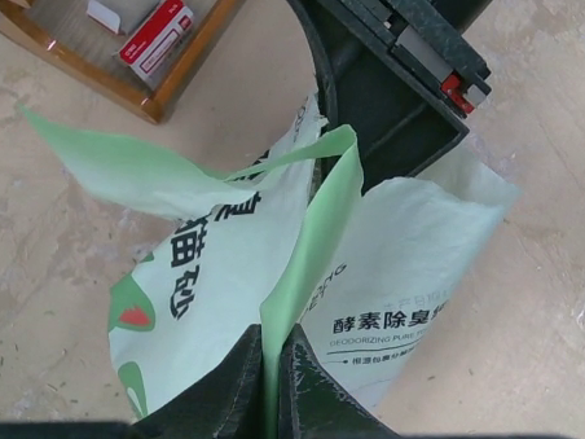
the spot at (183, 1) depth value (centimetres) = 46.3
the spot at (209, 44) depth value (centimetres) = 45.6
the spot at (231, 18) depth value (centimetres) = 46.1
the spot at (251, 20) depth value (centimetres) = 46.1
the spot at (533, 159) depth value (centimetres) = 42.0
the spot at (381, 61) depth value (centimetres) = 21.3
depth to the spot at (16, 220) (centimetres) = 44.4
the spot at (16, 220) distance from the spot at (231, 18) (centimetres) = 26.0
